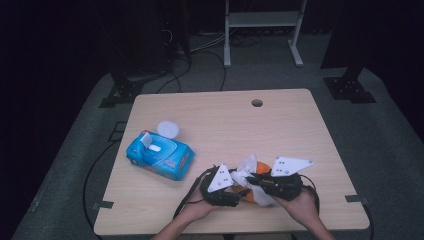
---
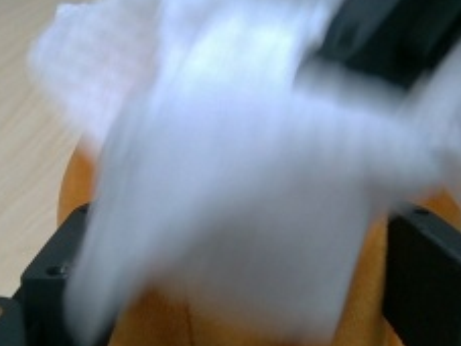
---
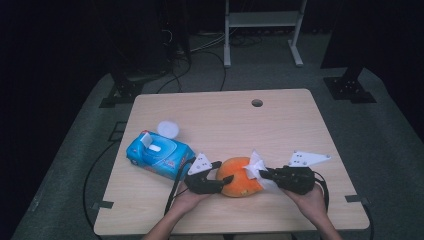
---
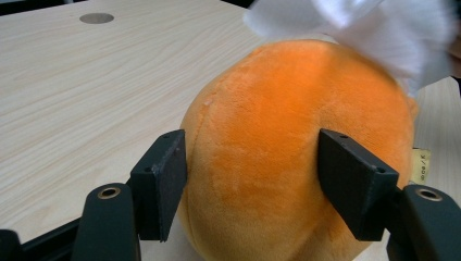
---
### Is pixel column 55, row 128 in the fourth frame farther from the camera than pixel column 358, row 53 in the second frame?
yes

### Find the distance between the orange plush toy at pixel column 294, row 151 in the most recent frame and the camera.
87 mm

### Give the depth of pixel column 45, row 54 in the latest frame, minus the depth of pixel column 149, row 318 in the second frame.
198 mm

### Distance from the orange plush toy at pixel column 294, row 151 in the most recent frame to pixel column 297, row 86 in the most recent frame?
27 mm

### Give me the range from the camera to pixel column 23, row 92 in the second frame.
341 mm

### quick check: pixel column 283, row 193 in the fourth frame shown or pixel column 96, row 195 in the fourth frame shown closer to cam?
pixel column 96, row 195 in the fourth frame shown

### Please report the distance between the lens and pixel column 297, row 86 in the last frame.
94 mm

